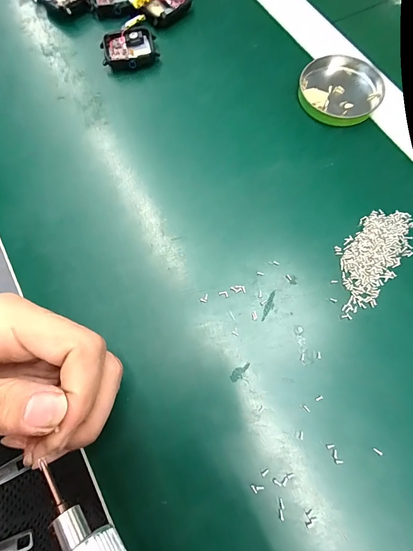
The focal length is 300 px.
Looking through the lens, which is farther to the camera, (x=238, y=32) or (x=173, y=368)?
(x=238, y=32)

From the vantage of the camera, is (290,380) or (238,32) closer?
(290,380)

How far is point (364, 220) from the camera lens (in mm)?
212

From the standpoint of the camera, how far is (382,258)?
0.665ft

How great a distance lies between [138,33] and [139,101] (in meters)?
0.06

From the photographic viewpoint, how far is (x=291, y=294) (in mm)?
198

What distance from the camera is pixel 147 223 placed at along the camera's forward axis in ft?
0.71

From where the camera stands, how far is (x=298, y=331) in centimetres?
19.1

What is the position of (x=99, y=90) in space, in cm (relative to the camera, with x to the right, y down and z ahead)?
(-9.0, -15.6, 25.2)

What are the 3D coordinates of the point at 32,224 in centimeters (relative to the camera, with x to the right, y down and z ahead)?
(-12.9, -3.8, 22.1)

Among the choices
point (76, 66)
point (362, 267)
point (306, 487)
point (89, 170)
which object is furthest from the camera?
point (76, 66)

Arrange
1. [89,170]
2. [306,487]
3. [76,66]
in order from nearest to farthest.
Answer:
[306,487] → [89,170] → [76,66]

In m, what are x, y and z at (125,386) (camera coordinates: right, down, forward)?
(-0.049, 0.068, 0.182)

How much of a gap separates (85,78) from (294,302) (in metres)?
0.26

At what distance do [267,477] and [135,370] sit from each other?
0.317ft

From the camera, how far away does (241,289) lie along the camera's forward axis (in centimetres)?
20.0

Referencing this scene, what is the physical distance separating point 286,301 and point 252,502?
0.377 feet

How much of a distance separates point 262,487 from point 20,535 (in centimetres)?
18.0

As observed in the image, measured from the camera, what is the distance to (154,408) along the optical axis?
7.09 inches

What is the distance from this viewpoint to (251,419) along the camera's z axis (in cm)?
17.6

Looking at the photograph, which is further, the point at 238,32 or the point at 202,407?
the point at 238,32

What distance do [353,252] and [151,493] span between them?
193 mm

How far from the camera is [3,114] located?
0.823 ft
